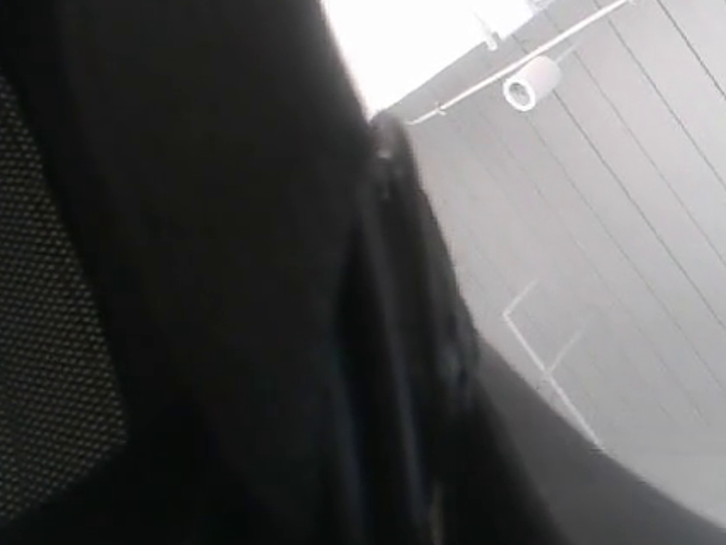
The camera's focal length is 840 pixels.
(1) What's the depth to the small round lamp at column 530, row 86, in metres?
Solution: 2.365 metres
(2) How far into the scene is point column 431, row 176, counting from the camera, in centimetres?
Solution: 459.3 centimetres
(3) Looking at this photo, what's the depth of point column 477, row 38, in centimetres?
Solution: 274.6 centimetres
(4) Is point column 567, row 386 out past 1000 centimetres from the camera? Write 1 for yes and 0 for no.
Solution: 0
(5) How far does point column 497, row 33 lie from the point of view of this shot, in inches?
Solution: 105.0 inches
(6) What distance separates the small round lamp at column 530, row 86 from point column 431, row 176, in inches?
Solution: 87.8 inches
